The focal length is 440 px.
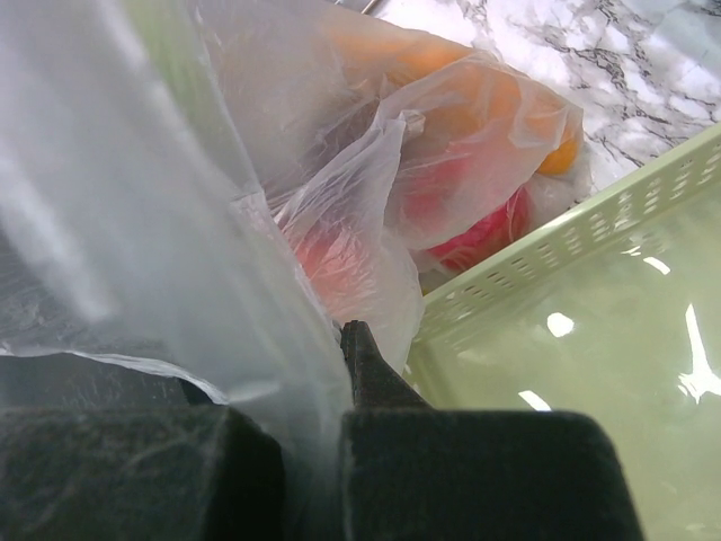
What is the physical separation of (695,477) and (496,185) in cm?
19.8

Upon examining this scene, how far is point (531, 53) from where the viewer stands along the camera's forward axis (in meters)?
0.318

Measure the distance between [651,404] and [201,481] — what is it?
29.4 cm

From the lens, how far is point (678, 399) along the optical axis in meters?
0.250

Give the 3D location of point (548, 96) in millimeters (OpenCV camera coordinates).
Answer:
(117, -112, 279)

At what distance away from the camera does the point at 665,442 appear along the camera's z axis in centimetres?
25.1

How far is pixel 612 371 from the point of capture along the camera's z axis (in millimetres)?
268

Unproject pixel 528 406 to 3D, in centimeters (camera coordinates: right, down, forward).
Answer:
(10.9, 8.8, 29.0)

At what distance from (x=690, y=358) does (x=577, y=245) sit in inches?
3.57

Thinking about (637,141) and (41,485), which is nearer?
(41,485)

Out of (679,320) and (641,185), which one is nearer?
(641,185)

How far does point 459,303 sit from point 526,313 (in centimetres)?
5.8

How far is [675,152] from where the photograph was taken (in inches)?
7.78

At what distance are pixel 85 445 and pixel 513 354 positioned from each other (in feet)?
0.963

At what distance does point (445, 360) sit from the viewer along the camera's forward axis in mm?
320

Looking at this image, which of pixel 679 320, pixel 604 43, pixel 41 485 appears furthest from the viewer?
pixel 604 43

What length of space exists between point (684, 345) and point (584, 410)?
0.068m

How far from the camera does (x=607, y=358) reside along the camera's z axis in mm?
270

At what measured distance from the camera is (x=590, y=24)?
300mm

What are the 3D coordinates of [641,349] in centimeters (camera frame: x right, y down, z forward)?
(16.6, 4.6, 26.2)

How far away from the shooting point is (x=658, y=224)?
0.870 ft

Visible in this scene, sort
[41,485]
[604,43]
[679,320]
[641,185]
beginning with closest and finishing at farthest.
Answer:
1. [41,485]
2. [641,185]
3. [679,320]
4. [604,43]

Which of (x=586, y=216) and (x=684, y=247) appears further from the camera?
(x=684, y=247)
